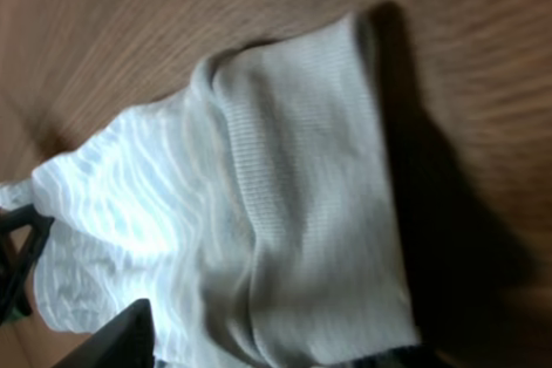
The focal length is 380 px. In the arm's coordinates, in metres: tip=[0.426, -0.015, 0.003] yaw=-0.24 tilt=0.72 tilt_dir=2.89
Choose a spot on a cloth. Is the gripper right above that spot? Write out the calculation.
Cloth: at (219, 202)
Going straight down, the gripper lands at: (260, 318)
Offset right in the picture ≈ -0.024 m
Offset up in the picture ≈ 0.021 m
Picture right, in the arm's axes = (cos(yaw), sin(yaw)) = (cos(-0.24), sin(-0.24)) = (0.971, -0.238)
Picture up, in the arm's axes = (-sin(yaw), cos(yaw)) = (0.238, 0.971)
Move = offset right × picture right + offset up × picture up = -0.024 × (0.971, -0.238) + 0.021 × (0.238, 0.971) = (-0.018, 0.026) m
New position = tip + move = (0.426, -0.015) + (-0.018, 0.026) = (0.408, 0.011) m
Distance to move = √((-0.018)² + 0.026²) = 0.032 m
Lined up (within 0.02 m)? 0.032 ≥ 0.02, so no
